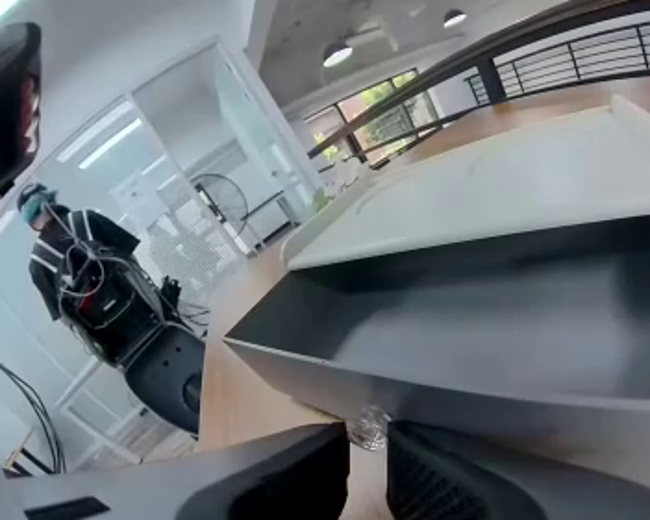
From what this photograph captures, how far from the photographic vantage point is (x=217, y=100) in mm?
3404

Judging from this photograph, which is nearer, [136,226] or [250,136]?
[136,226]

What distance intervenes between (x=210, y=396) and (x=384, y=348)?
249 millimetres

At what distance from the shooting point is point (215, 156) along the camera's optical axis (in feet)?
11.866

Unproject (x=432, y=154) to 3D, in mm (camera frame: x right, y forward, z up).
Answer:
(253, 628, 260)

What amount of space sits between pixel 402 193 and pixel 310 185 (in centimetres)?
299.0

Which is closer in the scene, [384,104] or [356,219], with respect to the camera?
[356,219]

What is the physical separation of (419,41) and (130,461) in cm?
720.4

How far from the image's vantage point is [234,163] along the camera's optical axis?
12.230 ft

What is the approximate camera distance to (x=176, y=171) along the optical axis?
2665 mm

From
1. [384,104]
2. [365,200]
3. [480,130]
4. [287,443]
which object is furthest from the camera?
[384,104]

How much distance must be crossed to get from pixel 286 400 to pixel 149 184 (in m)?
3.056

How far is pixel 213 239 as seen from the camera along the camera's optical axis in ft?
9.462

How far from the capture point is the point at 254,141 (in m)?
3.364

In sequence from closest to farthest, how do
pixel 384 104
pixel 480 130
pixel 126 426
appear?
1. pixel 480 130
2. pixel 384 104
3. pixel 126 426

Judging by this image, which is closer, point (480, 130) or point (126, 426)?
point (480, 130)

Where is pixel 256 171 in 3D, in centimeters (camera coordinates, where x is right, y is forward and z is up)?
(-96.3, 385.4, 123.4)

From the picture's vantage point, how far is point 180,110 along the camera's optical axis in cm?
316.5

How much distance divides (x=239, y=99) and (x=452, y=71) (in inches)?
102.45

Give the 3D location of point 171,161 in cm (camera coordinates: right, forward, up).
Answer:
(-154.0, 263.3, 98.1)

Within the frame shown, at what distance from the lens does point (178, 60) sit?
2.366 meters

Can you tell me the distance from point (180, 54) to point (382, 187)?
3248 millimetres

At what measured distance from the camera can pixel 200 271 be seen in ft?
9.476
